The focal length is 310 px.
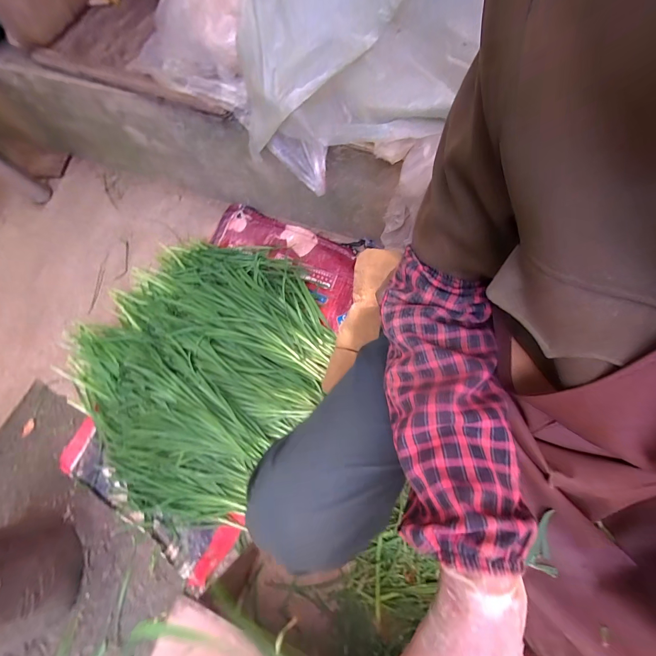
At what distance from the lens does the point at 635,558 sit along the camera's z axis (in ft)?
1.072

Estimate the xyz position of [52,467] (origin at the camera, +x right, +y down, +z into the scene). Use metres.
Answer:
(-0.753, 0.382, 0.848)

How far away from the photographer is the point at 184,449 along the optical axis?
0.687m

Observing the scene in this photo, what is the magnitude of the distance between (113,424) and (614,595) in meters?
0.907

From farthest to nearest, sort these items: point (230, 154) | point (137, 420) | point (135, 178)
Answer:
point (135, 178)
point (230, 154)
point (137, 420)

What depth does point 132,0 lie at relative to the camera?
0.851 meters

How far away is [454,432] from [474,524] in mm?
65

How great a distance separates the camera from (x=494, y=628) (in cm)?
18.4

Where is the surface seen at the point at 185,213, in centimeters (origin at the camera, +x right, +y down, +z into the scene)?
(-48.6, -39.1, 105.9)

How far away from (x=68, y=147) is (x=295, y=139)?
3.616ft

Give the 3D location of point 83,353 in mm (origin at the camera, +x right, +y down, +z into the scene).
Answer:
(-586, 61, 743)

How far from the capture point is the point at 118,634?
69.6cm

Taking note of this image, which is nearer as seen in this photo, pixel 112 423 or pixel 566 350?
pixel 566 350

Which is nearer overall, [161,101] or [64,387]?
[161,101]

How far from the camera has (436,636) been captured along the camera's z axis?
195 mm

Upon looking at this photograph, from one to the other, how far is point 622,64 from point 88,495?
3.711ft

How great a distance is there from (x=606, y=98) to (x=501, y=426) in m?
0.211

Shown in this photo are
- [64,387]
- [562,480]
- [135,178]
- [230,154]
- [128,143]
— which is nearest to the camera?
[562,480]

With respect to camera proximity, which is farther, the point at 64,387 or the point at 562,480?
the point at 64,387

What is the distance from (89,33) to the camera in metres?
0.858

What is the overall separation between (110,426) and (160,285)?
14.16 inches

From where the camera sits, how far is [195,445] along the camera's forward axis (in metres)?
0.688

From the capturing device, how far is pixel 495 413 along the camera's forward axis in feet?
0.833
